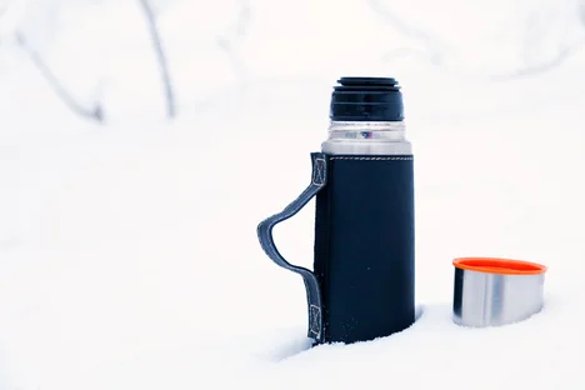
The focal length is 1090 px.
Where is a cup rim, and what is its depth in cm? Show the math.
Position in the image: (499, 265)
Edges: (453, 261), (546, 269)
Apparent size = √((546 − 453)² + (269 − 261)²) = 93 px
True size ≈ 8.2 cm
Distance from the camera = focal length × true size ÷ apparent size = 1090 × 8.2 ÷ 93 = 96.1 cm
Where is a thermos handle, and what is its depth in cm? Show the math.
Position in the image: (283, 263)
Edges: (308, 335), (310, 155)
Apparent size = √((310 − 308)² + (335 − 155)²) = 180 px
True size ≈ 15.4 cm
Distance from the camera = focal length × true size ÷ apparent size = 1090 × 15.4 ÷ 180 = 93.3 cm
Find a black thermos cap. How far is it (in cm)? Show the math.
Position in the image: (366, 100)
Edges: (331, 100), (403, 100)
Apparent size = 403 − 331 = 72 px
True size ≈ 6.1 cm
Distance from the camera = focal length × true size ÷ apparent size = 1090 × 6.1 ÷ 72 = 92.3 cm
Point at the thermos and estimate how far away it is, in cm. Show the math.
Position in the image: (358, 218)
Edges: (348, 343), (368, 78)
Apparent size = √((368 − 348)² + (343 − 78)²) = 266 px
True size ≈ 22.6 cm
Distance from the camera = focal length × true size ÷ apparent size = 1090 × 22.6 ÷ 266 = 92.6 cm
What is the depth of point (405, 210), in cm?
93.8
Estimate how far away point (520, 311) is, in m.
0.908
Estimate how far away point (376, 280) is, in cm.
92.1
